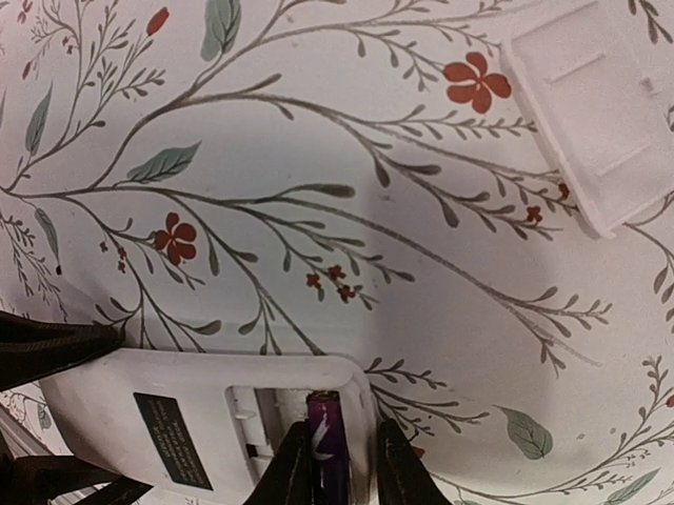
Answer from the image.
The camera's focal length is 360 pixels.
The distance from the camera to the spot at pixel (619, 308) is 0.071 metres.
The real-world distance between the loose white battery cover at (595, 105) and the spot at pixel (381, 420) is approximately 0.097 metres.
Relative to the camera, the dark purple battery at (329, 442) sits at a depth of 0.080 metres.
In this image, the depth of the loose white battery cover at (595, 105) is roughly 0.062 metres.
